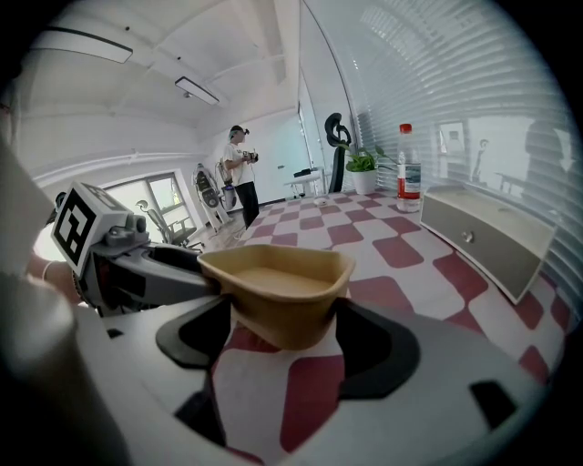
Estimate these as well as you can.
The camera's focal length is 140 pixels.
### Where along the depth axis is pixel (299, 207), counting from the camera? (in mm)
About 535mm.

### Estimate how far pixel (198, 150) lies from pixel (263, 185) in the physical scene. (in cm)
~224.9cm

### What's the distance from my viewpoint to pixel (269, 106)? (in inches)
About 112.2in from the camera.

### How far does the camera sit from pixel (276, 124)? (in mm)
Its depth is about 3073mm.

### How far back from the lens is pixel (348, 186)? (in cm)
Estimated at 108.7cm.

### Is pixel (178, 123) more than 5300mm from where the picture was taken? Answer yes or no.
No

